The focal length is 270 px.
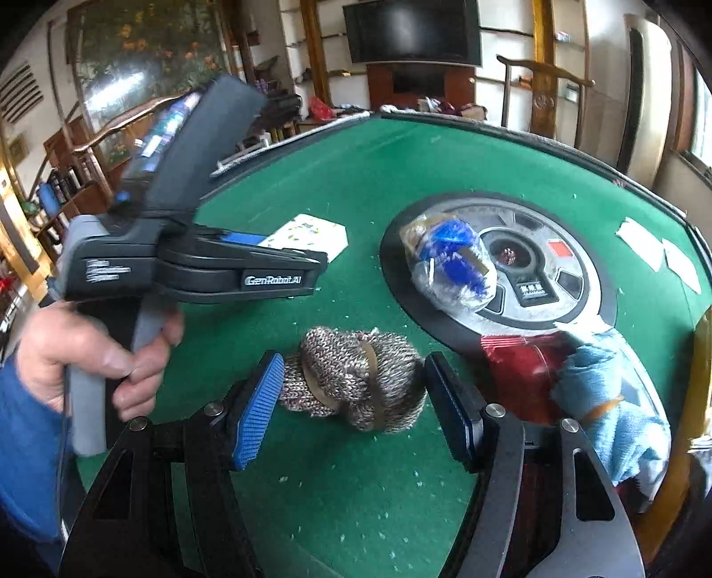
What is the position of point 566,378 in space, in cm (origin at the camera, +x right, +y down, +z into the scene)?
(10.4, 4.2, 9.8)

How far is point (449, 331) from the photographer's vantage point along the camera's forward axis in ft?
0.52

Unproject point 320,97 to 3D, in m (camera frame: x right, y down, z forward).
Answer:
(-0.378, -2.322, 2.674)

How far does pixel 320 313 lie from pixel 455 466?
12.3cm

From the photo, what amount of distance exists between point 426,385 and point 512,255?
0.501 feet

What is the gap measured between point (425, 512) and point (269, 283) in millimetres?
131

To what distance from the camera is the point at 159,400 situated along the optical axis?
137 millimetres

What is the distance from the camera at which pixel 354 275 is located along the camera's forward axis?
200 mm

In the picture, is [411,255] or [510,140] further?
[510,140]

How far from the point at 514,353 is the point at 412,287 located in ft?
0.28

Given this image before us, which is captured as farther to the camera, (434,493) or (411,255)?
(411,255)

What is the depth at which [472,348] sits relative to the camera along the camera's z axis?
0.15 m

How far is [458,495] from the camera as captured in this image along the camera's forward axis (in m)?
0.10

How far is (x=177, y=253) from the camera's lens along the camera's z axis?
91mm

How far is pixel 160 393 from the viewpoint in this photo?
14.1cm

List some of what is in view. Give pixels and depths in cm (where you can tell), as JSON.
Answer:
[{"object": "round control panel", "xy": [534, 276], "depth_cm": 18.1}, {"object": "red packet", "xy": [520, 369], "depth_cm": 11.5}, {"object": "light blue cloth", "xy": [610, 400]}]

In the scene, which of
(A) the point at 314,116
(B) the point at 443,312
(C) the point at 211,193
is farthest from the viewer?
(A) the point at 314,116

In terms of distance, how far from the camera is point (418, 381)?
0.354 ft
